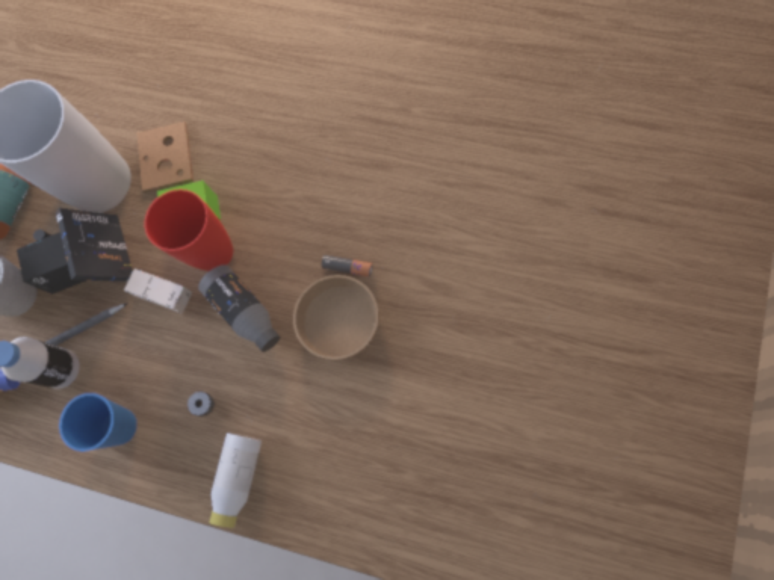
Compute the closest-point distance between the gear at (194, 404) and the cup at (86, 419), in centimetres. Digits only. 7.3
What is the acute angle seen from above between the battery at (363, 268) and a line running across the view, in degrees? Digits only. 13
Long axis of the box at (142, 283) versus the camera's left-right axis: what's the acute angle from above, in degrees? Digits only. 21
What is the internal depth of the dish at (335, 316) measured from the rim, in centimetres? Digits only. 2.6
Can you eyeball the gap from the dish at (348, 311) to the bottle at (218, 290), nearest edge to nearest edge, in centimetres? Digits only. 2.2
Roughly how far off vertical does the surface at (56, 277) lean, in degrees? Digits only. 2
